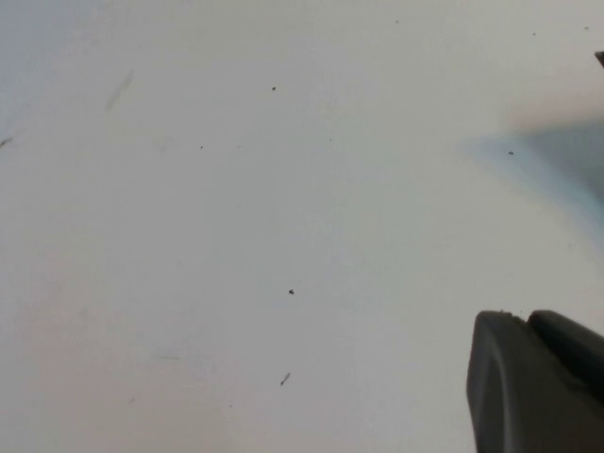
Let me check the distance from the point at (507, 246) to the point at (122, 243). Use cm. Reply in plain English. Straight line: 19.0 centimetres.
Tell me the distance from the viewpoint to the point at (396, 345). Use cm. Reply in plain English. It's about 24.1 centimetres away.
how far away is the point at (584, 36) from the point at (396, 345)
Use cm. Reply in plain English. Around 28.2 centimetres, point to point.
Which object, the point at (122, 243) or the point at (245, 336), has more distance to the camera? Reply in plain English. The more distant is the point at (122, 243).
